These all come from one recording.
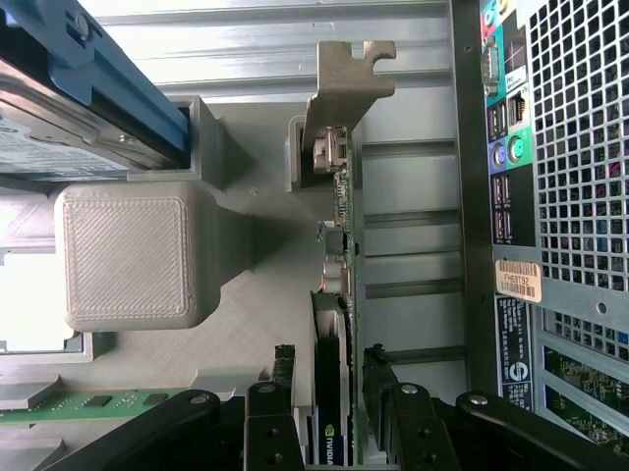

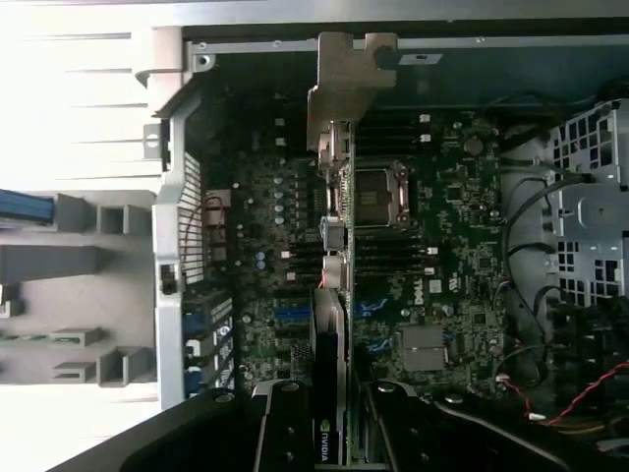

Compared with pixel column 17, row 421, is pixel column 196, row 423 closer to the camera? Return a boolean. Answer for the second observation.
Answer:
true
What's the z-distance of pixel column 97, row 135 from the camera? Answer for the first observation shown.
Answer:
It's roughly 11.9 centimeters from the lens.
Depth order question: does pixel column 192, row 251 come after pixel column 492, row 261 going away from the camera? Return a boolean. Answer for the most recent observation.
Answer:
false
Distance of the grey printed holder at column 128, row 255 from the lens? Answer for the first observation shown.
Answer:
It's roughly 7.3 centimeters from the lens.
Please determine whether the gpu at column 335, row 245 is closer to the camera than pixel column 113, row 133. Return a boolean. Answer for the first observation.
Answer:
false
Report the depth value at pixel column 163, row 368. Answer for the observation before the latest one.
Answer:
It's roughly 21.3 centimeters from the lens.
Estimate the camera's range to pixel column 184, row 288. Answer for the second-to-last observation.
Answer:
Roughly 7.4 centimeters from the viewpoint.
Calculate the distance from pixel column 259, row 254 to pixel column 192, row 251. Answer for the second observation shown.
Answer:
Looks like 7.8 centimeters.
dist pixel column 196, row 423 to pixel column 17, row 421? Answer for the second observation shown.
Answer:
Around 46.8 centimeters, point to point.
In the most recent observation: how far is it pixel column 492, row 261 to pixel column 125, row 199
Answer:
Around 39.9 centimeters.
